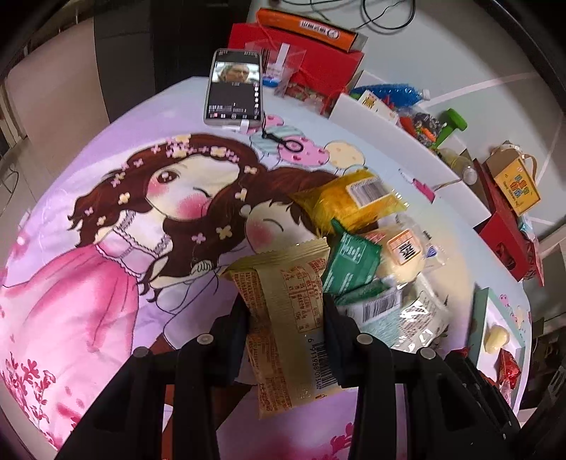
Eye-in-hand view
the depth at the phone seen at x=234, y=88? (in inches) Roughly is fine. Reply in plain English.
The phone seen at x=234, y=88 is at a depth of 9 in.
How far back from the lens is the yellow packet seen at x=340, y=205? (in inches) Roughly is fine. Reply in plain English.
Relative to the camera, the yellow packet seen at x=340, y=205 sits at a depth of 7 in.
Determine whether the green packet seen at x=350, y=262 or pixel x=136, y=152 is closer to the camera. Reply in plain English.
Of the two, the green packet seen at x=350, y=262 and pixel x=136, y=152, the one nearest the camera is the green packet seen at x=350, y=262.
The long tan snack packet seen at x=283, y=311 and the grey-blue packet seen at x=393, y=311: which one is nearer to the camera? Reply in plain English.
Between the long tan snack packet seen at x=283, y=311 and the grey-blue packet seen at x=393, y=311, the lens is nearest to the long tan snack packet.
What's the z-distance of the printed cloth seen at x=106, y=283 from the camera? (in inches) Roughly is fine. Reply in plain English.
The z-distance from the camera to the printed cloth seen at x=106, y=283 is 5 in.
Report the depth value at the pale round bun seen at x=400, y=262. (in inches) Roughly is fine. Reply in plain English.
From the lens, the pale round bun seen at x=400, y=262 is about 7 in away.
